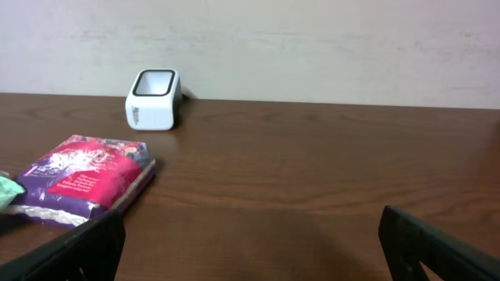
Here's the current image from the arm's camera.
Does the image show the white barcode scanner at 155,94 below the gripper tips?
no

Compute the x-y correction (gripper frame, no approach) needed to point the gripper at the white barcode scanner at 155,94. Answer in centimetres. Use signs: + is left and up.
[+17.2, -4.7]

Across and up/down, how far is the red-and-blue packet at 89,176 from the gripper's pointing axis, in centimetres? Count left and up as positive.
[+17.6, -8.2]

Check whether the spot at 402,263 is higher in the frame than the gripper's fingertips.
no

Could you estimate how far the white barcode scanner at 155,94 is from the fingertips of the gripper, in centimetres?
42.2

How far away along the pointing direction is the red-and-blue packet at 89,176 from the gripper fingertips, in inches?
6.4

